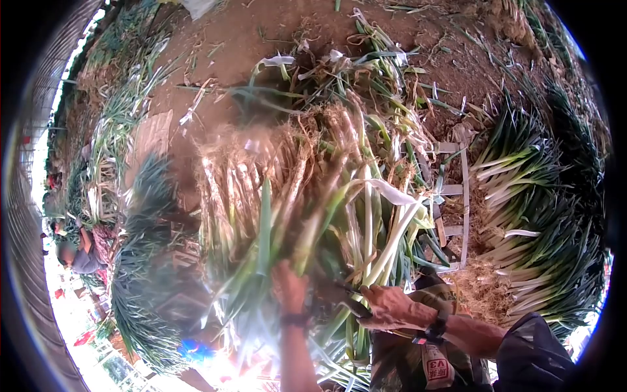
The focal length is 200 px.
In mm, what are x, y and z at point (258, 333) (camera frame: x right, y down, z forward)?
(-195, 458, 587)

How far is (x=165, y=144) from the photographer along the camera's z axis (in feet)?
3.783

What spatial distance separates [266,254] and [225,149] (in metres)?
0.353

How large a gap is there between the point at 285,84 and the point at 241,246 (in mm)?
872

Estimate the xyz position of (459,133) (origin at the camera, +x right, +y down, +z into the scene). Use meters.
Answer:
(0.788, -0.384, 0.829)

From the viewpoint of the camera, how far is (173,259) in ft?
3.438

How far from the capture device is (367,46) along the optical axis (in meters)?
0.852

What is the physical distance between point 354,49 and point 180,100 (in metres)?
1.249

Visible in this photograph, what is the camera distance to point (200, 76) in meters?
1.045

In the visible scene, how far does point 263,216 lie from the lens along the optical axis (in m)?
0.581

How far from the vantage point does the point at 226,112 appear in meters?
1.056

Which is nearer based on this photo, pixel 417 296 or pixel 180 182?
pixel 417 296

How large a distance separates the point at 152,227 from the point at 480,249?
1.955 metres

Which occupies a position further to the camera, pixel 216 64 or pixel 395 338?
pixel 216 64

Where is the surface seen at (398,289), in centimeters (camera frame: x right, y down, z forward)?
(18.2, 18.4, 37.7)

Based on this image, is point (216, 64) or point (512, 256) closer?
point (512, 256)

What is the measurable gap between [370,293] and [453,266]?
0.580 m

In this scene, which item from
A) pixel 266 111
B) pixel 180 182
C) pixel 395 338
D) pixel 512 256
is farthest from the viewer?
pixel 180 182

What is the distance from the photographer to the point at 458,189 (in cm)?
66.4

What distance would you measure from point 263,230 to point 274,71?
0.939 metres

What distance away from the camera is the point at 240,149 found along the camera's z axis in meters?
0.566

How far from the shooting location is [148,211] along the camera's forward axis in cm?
104.5

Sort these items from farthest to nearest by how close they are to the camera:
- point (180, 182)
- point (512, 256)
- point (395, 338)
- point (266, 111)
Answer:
1. point (180, 182)
2. point (266, 111)
3. point (512, 256)
4. point (395, 338)
